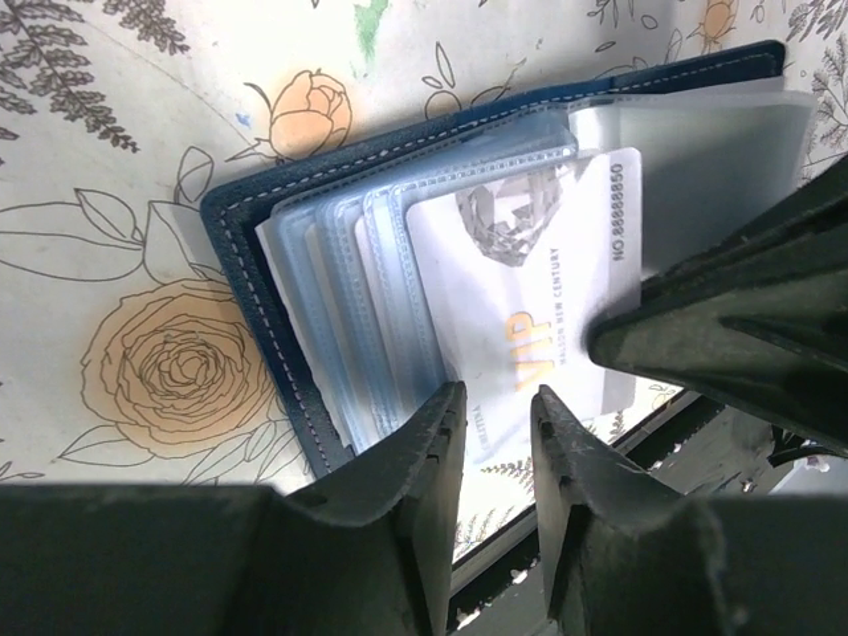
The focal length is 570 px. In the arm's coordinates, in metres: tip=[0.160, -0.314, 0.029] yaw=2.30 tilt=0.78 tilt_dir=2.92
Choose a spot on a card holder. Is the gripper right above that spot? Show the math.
Card holder: at (236, 208)
Going straight down, the gripper lands at: (482, 387)
Error right in the picture ≈ -0.049 m
Error up in the picture ≈ 0.055 m
Picture right, in the arm's axes = (cos(yaw), sin(yaw)) = (cos(2.30), sin(2.30)) = (-0.666, 0.746)
Picture up, in the arm's axes = (-sin(yaw), cos(yaw)) = (-0.746, -0.666)
Move = error right × picture right + error up × picture up = -0.049 × (-0.666, 0.746) + 0.055 × (-0.746, -0.666) = (-0.008, -0.073) m
New position = tip + move = (0.160, -0.314) + (-0.008, -0.073) = (0.152, -0.387) m
Distance to move = √((-0.008)² + (-0.073)²) = 0.073 m
Lined up (within 0.02 m)? 0.073 ≥ 0.02, so no
